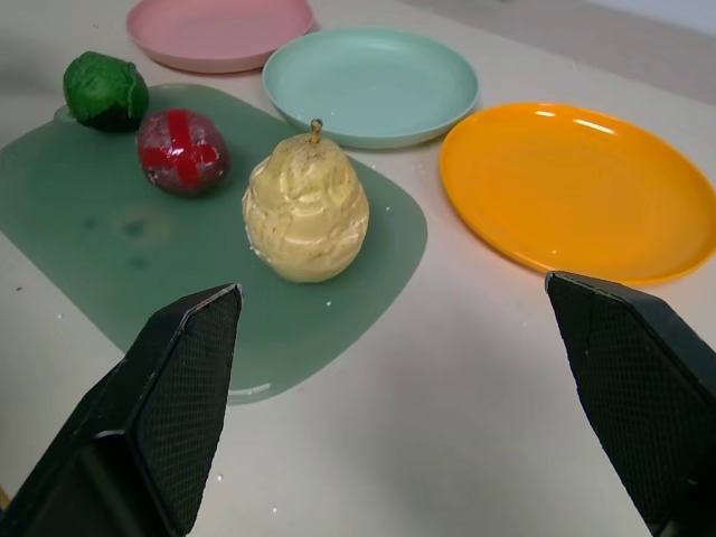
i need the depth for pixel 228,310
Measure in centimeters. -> around 9.1 centimeters
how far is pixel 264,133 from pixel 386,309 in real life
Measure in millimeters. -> around 193 millimeters
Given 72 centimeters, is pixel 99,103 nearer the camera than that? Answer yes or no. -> yes
